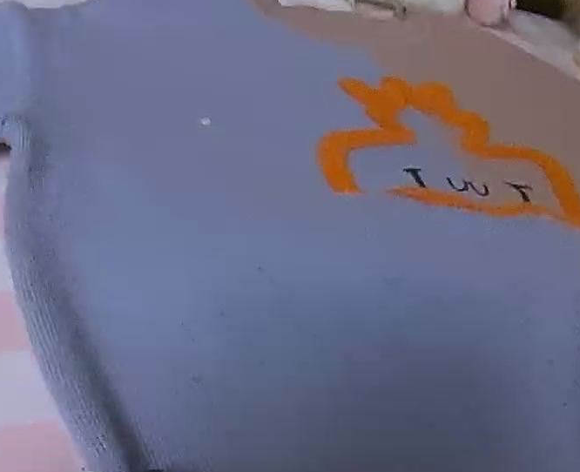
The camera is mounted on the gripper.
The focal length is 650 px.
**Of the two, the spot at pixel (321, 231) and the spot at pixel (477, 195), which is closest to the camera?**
The spot at pixel (321, 231) is the nearer one.

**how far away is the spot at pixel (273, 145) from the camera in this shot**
Depth: 249 millimeters.

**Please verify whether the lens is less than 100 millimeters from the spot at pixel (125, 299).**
no

